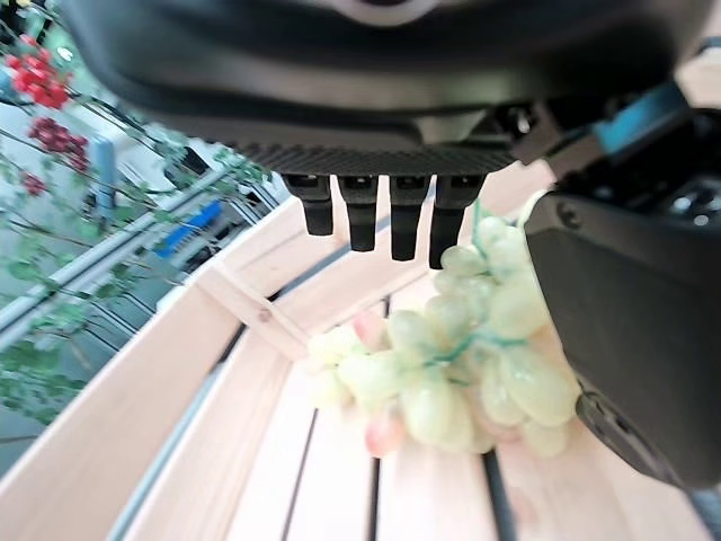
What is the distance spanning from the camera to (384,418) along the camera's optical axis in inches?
7.10

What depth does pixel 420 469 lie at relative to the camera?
0.189 metres

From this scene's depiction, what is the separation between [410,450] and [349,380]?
56 millimetres

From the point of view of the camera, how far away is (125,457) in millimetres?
212

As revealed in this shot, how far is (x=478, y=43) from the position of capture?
1.79 inches

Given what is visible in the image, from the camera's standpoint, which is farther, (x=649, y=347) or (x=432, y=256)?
(x=432, y=256)

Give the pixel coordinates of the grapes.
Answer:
(450, 371)

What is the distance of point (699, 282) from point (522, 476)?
0.141 m

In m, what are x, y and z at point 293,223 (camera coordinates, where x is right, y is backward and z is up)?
(-0.076, -0.308, 0.050)

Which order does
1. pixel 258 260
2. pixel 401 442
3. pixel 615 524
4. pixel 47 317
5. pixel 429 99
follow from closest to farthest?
1. pixel 429 99
2. pixel 615 524
3. pixel 401 442
4. pixel 258 260
5. pixel 47 317

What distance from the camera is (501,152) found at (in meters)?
0.064

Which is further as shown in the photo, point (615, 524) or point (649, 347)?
point (615, 524)

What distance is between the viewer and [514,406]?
0.147 metres

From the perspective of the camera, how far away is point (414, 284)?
1.082 feet

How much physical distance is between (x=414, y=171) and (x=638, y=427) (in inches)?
2.85

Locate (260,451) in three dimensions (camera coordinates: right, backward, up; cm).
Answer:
(-9.6, -28.1, -14.2)

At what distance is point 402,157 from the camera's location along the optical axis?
0.221 ft

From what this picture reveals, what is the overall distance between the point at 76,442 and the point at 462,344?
22.8cm
